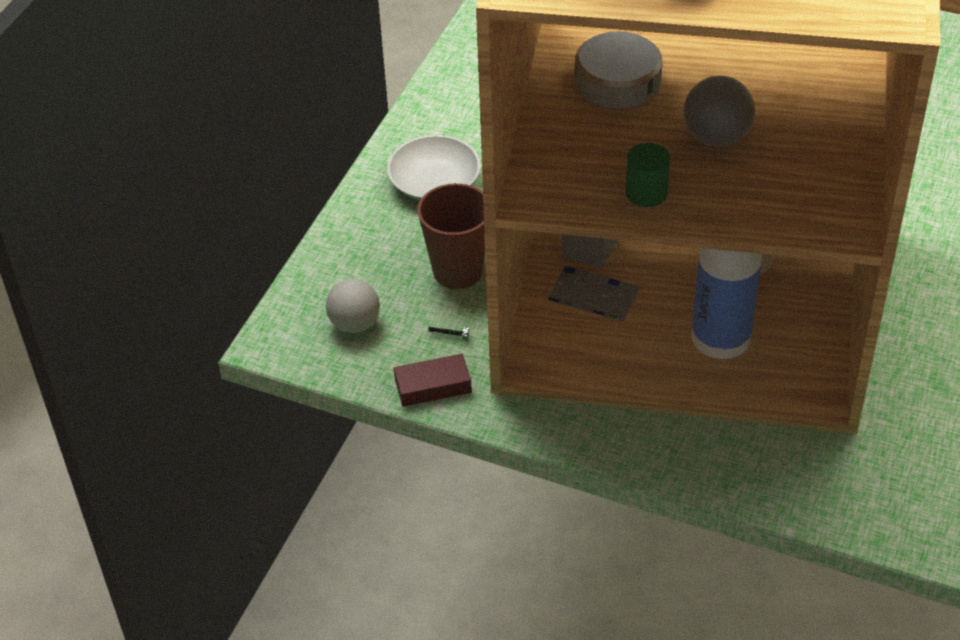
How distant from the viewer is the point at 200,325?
2259 millimetres

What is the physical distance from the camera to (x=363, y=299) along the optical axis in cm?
177.2

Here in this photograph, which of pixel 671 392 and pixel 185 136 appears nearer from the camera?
pixel 671 392

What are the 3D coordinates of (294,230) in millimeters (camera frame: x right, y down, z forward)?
(-267, -129, 2466)

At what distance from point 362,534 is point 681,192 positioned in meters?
1.341

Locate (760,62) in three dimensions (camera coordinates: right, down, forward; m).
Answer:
(0.279, -0.256, 1.703)

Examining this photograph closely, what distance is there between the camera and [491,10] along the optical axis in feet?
4.554

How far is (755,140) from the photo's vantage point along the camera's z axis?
1.625 metres

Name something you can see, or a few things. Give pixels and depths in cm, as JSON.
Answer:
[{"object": "cup", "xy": [457, 249], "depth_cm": 179.1}, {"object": "cylinder", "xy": [647, 174], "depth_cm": 153.8}]

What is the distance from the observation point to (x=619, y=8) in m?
1.382

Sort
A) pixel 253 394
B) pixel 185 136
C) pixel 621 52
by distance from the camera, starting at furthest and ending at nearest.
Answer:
pixel 253 394, pixel 185 136, pixel 621 52

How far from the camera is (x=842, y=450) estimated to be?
168.5 centimetres

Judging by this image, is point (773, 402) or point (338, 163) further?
point (338, 163)

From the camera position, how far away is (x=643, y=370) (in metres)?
1.749

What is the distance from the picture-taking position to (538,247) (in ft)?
6.143

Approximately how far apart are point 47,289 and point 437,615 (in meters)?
1.023

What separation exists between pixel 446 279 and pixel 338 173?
0.767m

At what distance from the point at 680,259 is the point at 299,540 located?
1135 mm
